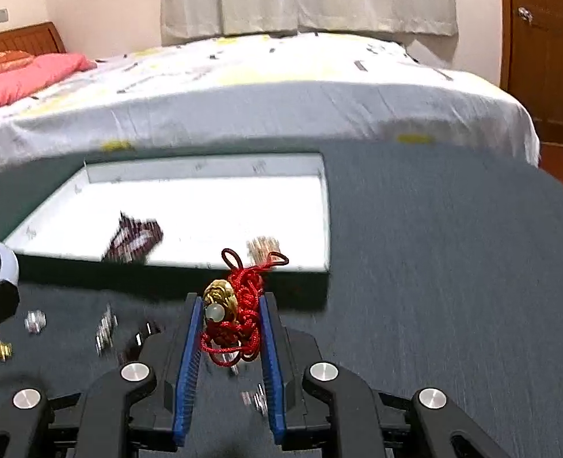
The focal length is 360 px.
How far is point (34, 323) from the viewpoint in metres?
0.23

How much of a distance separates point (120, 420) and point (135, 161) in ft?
1.42

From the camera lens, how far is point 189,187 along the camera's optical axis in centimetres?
42.3

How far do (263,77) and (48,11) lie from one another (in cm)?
221.8

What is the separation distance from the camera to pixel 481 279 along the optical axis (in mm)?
269

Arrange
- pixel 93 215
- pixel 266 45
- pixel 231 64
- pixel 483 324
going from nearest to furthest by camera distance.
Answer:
pixel 483 324
pixel 93 215
pixel 231 64
pixel 266 45

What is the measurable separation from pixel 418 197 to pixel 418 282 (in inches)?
5.92

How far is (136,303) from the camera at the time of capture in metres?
0.26

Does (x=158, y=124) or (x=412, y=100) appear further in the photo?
(x=158, y=124)

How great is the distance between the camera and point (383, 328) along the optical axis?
237mm

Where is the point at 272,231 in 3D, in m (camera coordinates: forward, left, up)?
(0.336, 0.008, -0.003)

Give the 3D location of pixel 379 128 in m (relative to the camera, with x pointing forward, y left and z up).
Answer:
(0.594, -0.177, 0.175)

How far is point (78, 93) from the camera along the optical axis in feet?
2.84

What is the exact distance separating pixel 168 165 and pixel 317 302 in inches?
11.06

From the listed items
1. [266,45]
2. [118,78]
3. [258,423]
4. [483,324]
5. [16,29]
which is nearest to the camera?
[258,423]

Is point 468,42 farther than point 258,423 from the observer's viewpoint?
Yes

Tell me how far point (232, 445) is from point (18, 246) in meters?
0.32

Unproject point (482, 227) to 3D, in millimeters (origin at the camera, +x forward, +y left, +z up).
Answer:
(333, -214, -1)

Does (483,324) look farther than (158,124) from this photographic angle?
No

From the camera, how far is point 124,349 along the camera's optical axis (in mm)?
220

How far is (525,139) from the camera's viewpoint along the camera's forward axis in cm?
56.6

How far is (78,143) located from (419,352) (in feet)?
2.45

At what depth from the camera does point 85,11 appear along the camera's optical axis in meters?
1.73
